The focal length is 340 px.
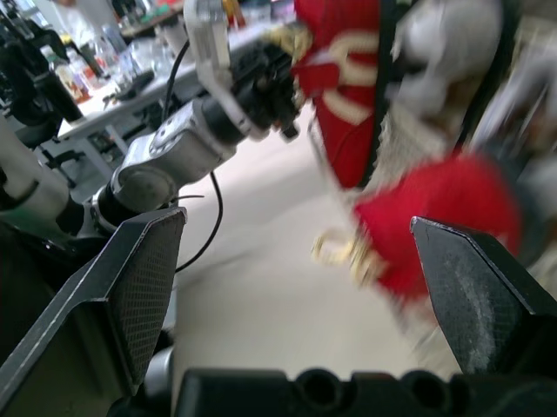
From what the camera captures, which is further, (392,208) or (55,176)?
(55,176)

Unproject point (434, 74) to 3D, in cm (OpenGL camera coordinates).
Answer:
(10.9, 9.1, -22.9)

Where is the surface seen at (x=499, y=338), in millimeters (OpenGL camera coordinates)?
(44, -26, -65)

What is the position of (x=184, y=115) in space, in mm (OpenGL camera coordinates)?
(-84, 82, -306)

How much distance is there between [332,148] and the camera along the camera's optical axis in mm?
283

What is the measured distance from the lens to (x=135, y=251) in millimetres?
69

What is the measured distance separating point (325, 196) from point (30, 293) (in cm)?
30.9

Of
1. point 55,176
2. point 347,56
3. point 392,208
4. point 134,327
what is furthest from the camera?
point 55,176

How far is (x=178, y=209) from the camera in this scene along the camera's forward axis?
0.320 ft

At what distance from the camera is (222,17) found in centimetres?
24.7

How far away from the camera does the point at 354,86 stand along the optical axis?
24.5 cm

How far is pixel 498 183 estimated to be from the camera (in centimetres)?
13.4

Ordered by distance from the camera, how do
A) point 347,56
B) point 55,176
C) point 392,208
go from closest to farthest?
point 392,208, point 347,56, point 55,176

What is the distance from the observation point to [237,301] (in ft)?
1.173

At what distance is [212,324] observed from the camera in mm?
349

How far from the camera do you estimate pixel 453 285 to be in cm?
8.1

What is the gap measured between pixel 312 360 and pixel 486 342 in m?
0.230

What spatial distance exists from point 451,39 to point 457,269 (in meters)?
0.192

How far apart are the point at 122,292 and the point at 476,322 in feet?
0.242

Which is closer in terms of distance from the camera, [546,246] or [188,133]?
[546,246]

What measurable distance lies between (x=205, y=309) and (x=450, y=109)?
0.304 metres

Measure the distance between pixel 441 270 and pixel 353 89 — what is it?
190 mm
